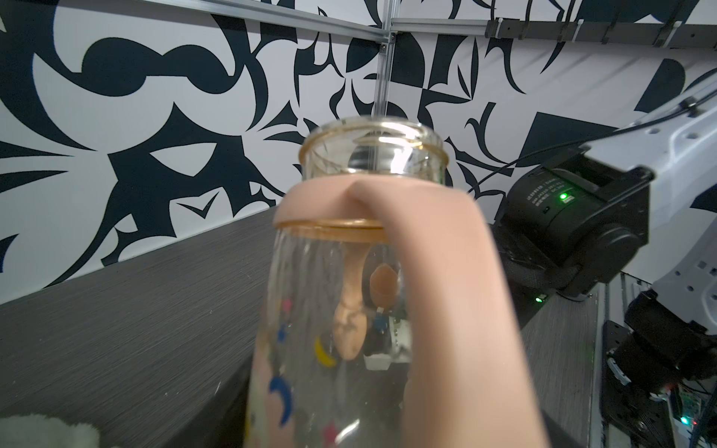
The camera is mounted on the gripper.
distance camera to the point at [261, 138] (centimeters):
62.1
viewer distance to the black joint housing seen at [574, 209] (centimeters):
17.2
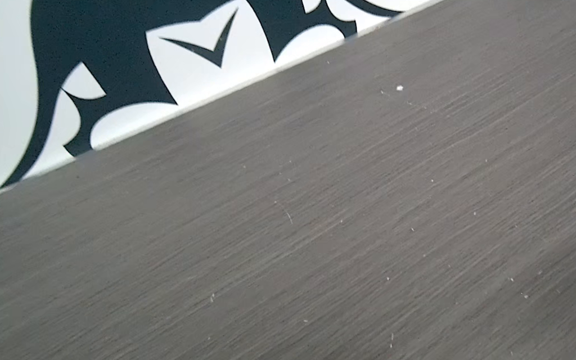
distance camera to the point at [136, 72] (centimeters):
45.0
viewer distance to the point at [24, 233] (centimeters):
40.3
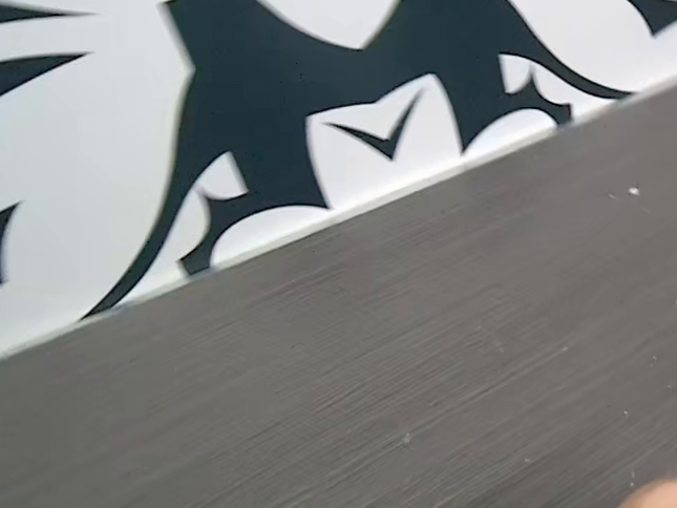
distance camera to the point at [24, 93] (centimeters):
54.8
viewer distance to the point at [236, 496] (centimeters):
45.6
